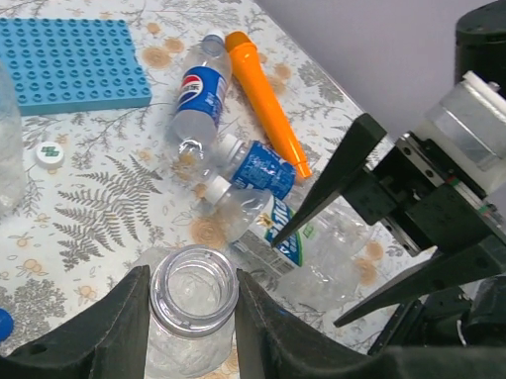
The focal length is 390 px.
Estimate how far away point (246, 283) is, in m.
0.127
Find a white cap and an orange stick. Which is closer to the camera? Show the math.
White cap: at (50, 153), depth: about 41.9 cm
Orange stick: at (243, 50), depth: about 53.2 cm
Comparison: 41.9 < 53.2
Answer: white cap
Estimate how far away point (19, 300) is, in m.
0.366
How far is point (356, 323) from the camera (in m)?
0.479
